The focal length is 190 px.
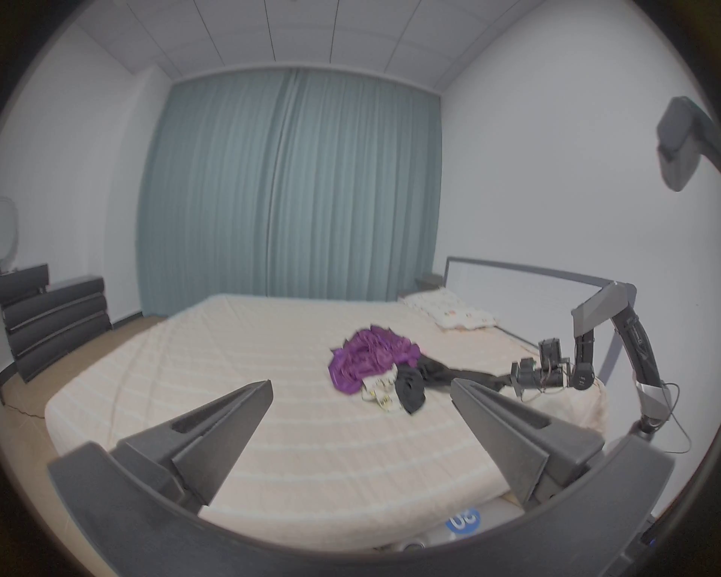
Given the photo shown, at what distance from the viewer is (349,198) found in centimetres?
175.4

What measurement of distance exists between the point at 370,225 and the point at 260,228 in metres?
1.054

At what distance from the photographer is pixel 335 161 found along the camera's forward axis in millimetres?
1663

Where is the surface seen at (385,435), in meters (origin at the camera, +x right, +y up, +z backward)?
(0.062, -0.356, -0.399)

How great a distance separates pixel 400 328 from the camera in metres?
1.096

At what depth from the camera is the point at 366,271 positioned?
1.930 meters

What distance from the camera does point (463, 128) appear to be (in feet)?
4.628

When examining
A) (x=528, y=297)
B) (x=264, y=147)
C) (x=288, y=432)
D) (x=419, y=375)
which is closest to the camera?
(x=288, y=432)

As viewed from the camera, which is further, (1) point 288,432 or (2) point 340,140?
(2) point 340,140

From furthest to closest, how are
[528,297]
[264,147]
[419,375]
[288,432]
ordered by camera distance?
[264,147] > [528,297] > [419,375] > [288,432]

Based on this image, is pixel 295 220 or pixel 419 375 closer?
pixel 419 375

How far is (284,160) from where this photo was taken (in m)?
1.569

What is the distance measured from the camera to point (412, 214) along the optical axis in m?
1.916

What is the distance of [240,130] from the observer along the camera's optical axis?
1.413 m

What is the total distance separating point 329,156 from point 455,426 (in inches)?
82.85

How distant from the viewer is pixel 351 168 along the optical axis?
1700 millimetres

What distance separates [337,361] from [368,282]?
136.7 centimetres

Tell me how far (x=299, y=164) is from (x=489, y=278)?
1887 millimetres

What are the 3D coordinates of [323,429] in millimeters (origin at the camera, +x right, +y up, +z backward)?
(-86, -340, -400)

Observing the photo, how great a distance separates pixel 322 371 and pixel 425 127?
98.96 inches

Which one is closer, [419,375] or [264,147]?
[419,375]

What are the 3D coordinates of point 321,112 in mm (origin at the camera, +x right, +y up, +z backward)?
(-384, 1762, -1526)

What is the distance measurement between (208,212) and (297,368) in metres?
1.840
